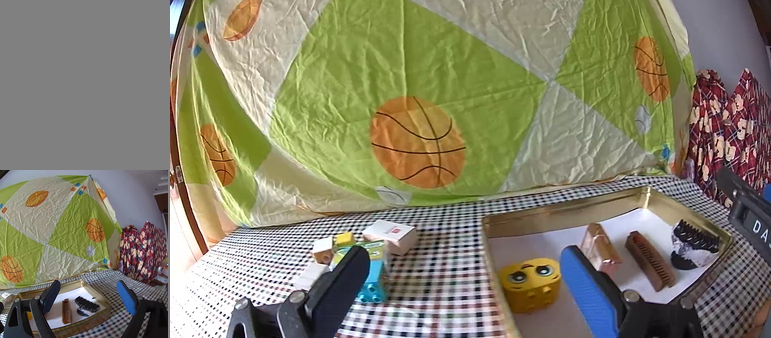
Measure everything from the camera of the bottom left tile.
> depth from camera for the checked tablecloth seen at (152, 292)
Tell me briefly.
The depth is 18.5 cm.
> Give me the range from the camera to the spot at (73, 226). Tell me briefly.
It's about 43.3 cm away.
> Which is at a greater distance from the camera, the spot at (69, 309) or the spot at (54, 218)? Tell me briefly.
That would be the spot at (54, 218).
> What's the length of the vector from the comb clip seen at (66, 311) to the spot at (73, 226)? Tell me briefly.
I'd say 40.5 cm.
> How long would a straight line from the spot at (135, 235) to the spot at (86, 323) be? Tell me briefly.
About 75.1 cm apart.
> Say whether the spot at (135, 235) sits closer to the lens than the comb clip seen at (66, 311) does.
No
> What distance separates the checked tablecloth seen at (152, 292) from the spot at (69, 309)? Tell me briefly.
Straight line: 29.6 cm.
